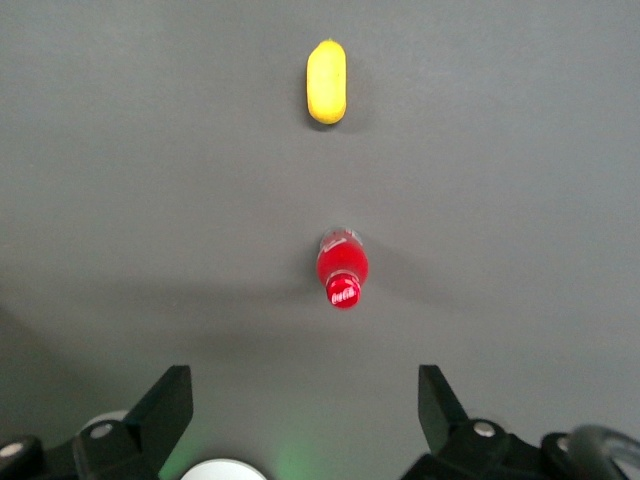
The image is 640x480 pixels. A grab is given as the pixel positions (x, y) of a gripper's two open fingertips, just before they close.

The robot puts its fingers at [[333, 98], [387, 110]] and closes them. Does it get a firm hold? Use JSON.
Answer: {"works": false, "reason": "finger_hits_object"}

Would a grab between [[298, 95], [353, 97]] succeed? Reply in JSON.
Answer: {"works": true}

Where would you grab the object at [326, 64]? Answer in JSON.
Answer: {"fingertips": [[298, 84], [353, 84]]}

